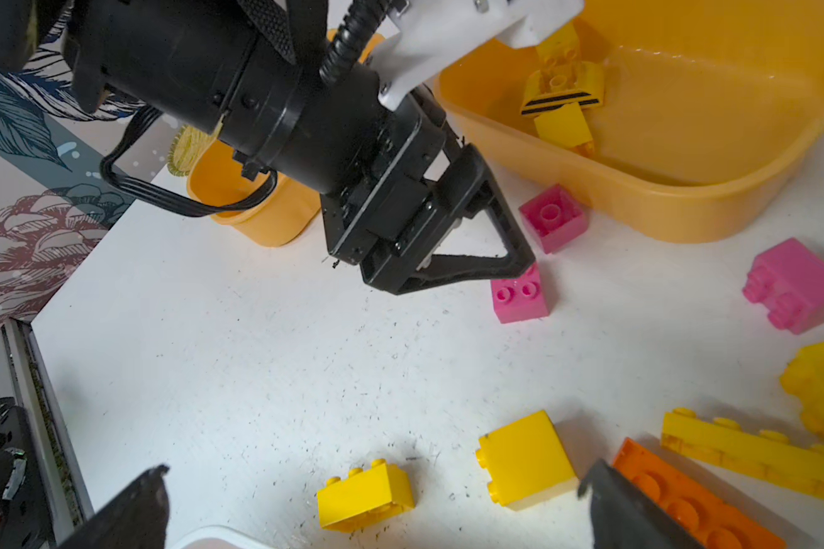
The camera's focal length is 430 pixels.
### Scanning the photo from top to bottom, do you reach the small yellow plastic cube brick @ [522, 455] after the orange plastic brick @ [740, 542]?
no

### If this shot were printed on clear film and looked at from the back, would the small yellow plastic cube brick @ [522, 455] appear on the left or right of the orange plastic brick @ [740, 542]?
right

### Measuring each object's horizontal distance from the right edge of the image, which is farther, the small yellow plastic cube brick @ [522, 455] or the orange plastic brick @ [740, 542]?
the small yellow plastic cube brick

